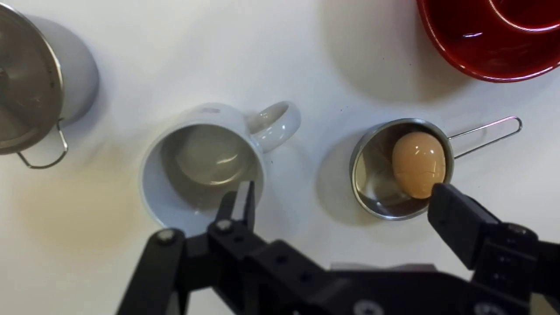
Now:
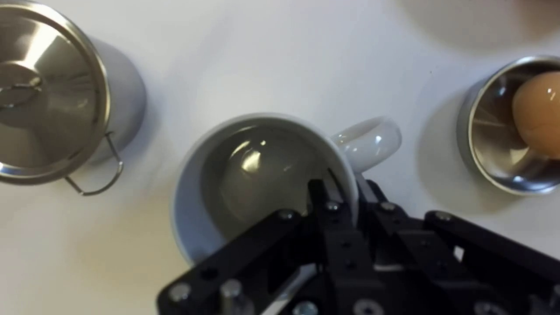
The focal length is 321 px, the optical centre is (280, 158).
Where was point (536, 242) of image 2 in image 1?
[392, 250]
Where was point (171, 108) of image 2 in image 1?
[120, 96]
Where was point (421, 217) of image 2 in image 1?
[313, 219]
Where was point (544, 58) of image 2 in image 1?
[419, 122]
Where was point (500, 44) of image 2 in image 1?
[397, 100]
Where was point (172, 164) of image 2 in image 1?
[115, 144]
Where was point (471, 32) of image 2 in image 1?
[378, 86]
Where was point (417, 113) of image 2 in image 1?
[325, 140]
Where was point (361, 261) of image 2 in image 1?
on the gripper
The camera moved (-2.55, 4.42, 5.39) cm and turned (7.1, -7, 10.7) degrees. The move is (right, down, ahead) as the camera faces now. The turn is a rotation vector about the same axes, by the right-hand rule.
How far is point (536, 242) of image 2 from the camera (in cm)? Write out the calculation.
Match in image 1: (392, 250)
Lens distortion: small
Without the rotation = (392, 250) rotated by (-7.1, 7, -10.7) degrees = (465, 272)
Shift in x = 465 − 536 = -71 px
Pixels from centre = 465 − 280 = 185 px
Depth = (focal length × move right − pixels from centre × move ahead) / shift = (321 × (-2.55) − 185 × 5.39) / (-71) = (-818.55 − 997.15) / (-71) = -1815.7 / (-71) = 25.6 cm
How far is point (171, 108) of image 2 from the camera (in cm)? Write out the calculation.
Match in image 1: (120, 96)
Lens distortion: small
Without the rotation = (120, 96) rotated by (-7.1, 7, -10.7) degrees = (163, 164)
Shift in y = 164 − 108 = 56 px
Pixels from centre = 164 − 158 = 6 px
Depth = (focal length × move down − pixels from centre × move ahead) / shift = (321 × 4.42 − 6 × 5.39) / 56 = (1418.82 − 32.34) / 56 = 1386.48 / 56 = 24.8 cm
